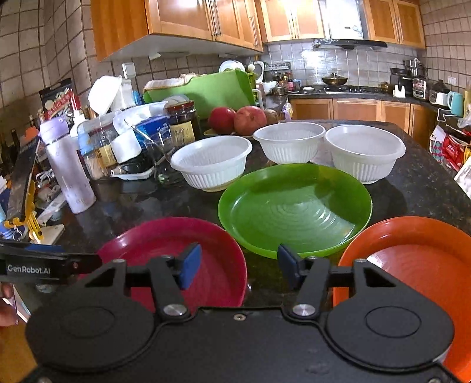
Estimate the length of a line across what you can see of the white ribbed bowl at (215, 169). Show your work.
Physical span ≈ 9.1 cm
Opposite edges: (181, 172), (246, 155)
Apparent span = √((246 − 181)² + (172 − 155)²) = 67 px
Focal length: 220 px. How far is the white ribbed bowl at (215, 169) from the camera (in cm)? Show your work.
Depth = focal length × physical span / apparent span = 220 × 9.1 / 67 = 29.9 cm
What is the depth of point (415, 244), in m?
0.170
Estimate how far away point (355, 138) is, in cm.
32.4
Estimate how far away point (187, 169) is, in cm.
28.9
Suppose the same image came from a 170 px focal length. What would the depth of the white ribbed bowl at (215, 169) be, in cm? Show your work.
Depth = focal length × physical span / apparent span = 170 × 9.1 / 67 = 23.1 cm
